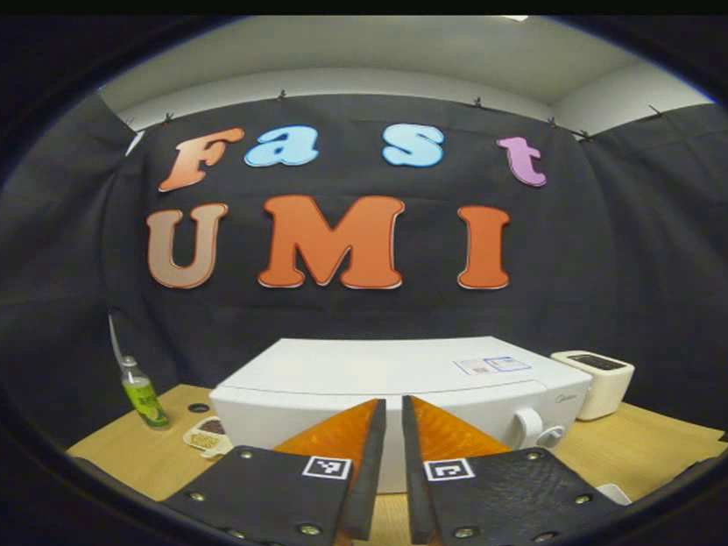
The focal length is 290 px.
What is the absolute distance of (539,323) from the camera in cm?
78.6

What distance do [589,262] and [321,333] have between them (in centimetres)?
99.2

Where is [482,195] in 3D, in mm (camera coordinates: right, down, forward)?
(388, -298, 843)

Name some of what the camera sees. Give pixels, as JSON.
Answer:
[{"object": "green-labelled bottle", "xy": [141, 396]}, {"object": "wooden table", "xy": [123, 455]}]

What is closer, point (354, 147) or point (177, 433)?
point (177, 433)

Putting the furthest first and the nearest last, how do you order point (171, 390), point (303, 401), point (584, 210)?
point (584, 210) → point (171, 390) → point (303, 401)

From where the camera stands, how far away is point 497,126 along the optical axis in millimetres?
914

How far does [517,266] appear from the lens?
804 mm

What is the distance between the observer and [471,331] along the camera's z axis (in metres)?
0.780

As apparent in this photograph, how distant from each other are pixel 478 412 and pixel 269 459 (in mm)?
241

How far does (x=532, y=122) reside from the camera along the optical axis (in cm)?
92.2

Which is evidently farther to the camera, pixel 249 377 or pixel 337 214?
pixel 337 214

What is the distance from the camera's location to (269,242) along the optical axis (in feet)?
2.534

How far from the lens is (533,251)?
0.813m

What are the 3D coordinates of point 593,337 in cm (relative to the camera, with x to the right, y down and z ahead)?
(86.5, 26.6, 77.0)

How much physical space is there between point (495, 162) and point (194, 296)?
1143mm

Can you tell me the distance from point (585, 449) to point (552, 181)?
1.031 m

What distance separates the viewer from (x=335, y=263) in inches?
30.43
